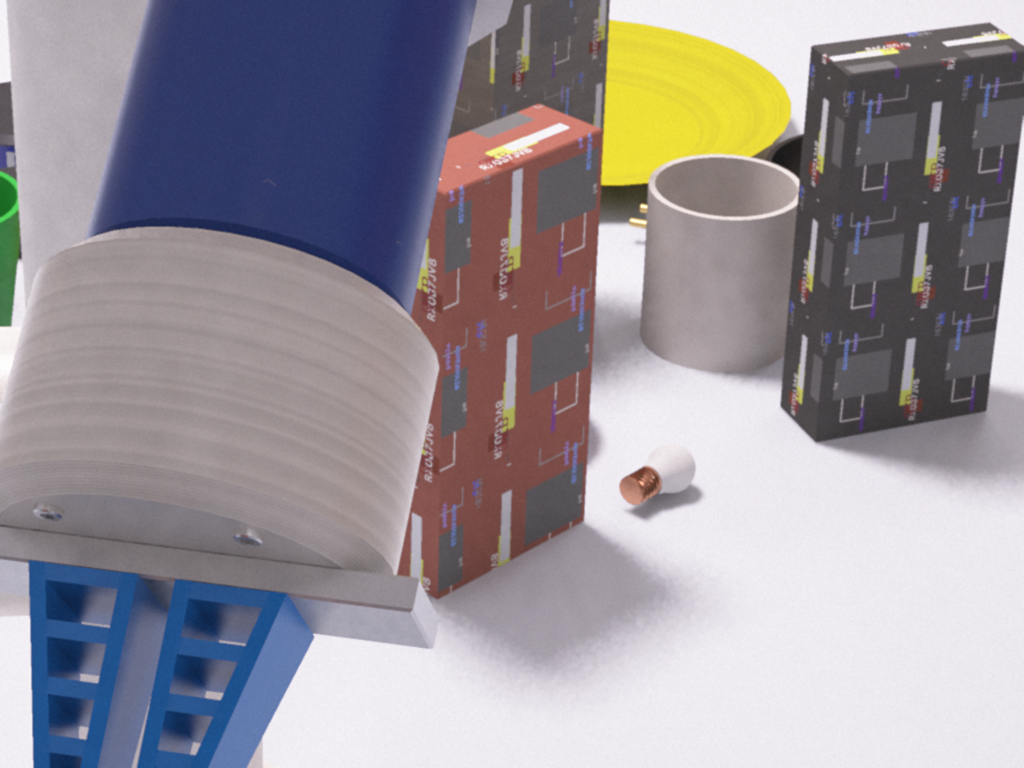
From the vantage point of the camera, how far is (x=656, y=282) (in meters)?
1.388

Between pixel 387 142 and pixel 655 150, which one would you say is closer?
pixel 387 142

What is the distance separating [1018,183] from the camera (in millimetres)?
1596

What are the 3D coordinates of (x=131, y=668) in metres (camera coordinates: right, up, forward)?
(-0.063, -0.047, 0.471)

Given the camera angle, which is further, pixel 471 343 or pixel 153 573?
pixel 471 343

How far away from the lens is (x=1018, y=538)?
126.3 centimetres

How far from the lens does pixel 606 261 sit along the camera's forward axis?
1.494 meters

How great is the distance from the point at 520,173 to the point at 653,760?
0.238 metres

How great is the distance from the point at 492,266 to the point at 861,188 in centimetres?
20.8

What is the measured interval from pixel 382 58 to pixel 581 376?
2.415 ft

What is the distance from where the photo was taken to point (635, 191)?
5.155 feet

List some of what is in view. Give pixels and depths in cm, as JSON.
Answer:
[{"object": "bulb", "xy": [659, 474], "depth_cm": 127.1}]

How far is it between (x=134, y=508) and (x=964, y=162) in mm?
881

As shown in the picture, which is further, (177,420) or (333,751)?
(333,751)

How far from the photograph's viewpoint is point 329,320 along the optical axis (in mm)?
465

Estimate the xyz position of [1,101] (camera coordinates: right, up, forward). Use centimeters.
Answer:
(-28.0, 15.5, 156.6)

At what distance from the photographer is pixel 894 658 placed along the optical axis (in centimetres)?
117.8

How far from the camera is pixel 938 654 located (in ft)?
3.875
